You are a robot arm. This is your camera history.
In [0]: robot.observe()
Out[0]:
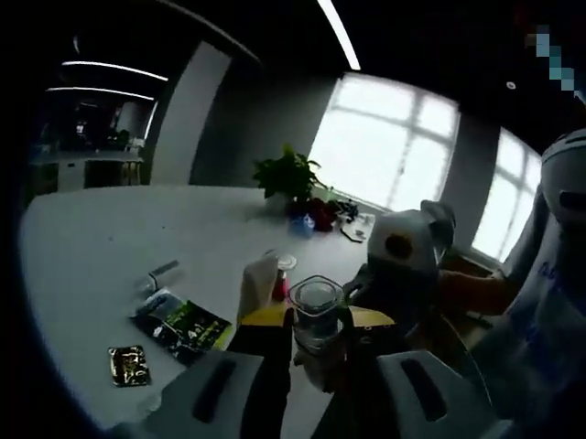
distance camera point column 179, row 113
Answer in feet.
Around 5.8 feet.
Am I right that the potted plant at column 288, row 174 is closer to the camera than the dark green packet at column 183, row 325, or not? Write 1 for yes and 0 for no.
0
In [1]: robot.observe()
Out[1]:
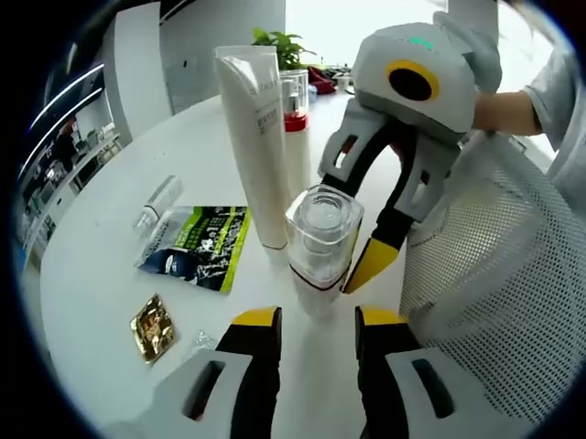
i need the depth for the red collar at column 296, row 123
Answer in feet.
Around 0.4 feet.
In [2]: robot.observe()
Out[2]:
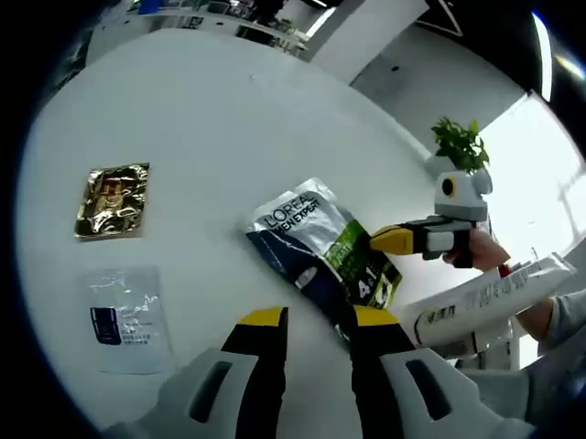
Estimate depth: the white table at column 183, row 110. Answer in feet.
Around 0.5 feet.
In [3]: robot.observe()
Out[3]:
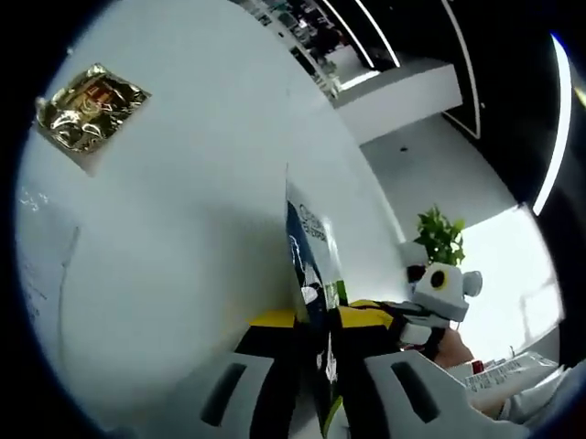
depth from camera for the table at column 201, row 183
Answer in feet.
Around 0.3 feet.
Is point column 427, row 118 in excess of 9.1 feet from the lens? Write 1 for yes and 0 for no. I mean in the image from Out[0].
0
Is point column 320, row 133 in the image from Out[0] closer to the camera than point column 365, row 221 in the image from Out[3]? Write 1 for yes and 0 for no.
0
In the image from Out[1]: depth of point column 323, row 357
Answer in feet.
Around 0.4 feet.
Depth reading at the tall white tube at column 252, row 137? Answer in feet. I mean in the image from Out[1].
Around 0.3 feet.
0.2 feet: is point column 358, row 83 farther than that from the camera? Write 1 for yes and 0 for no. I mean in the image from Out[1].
1
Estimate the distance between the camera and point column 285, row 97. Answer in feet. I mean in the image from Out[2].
Around 1.0 feet.
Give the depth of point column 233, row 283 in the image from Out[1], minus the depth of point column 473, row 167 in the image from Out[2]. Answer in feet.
-1.5 feet.
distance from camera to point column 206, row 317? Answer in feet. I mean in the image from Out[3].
Around 0.2 feet.
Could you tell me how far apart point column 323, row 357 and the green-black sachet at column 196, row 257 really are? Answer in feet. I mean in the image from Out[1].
Around 0.6 feet.
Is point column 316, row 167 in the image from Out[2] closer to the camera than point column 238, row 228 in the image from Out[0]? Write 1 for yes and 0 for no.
1
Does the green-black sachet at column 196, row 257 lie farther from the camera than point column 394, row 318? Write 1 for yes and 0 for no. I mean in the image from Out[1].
1
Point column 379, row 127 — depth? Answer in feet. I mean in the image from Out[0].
Around 7.0 feet.
